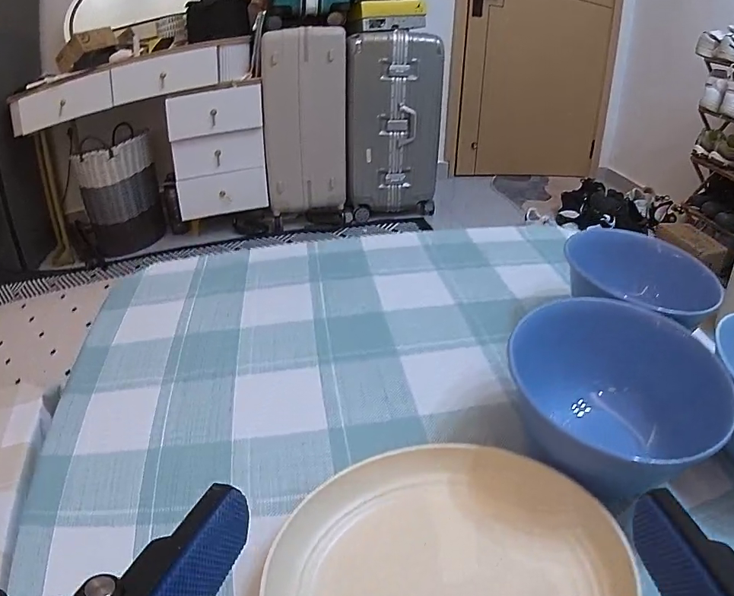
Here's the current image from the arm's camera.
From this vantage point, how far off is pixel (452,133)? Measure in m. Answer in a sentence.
From the lens, pixel (452,133) is about 2.87 meters away.
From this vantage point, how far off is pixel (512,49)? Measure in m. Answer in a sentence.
From the lens, pixel (512,49) is about 2.60 meters away.
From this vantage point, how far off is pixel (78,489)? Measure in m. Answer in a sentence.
From the lens, pixel (78,489) is about 0.38 meters away.
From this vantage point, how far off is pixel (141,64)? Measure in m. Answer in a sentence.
From the lens, pixel (141,64) is about 1.76 meters away.
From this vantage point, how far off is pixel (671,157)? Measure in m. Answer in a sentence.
From the lens, pixel (671,157) is about 2.39 meters away.
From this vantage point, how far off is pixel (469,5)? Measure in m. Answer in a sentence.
From the lens, pixel (469,5) is about 2.42 meters away.
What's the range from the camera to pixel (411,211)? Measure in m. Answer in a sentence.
The depth of pixel (411,211) is 2.39 meters.
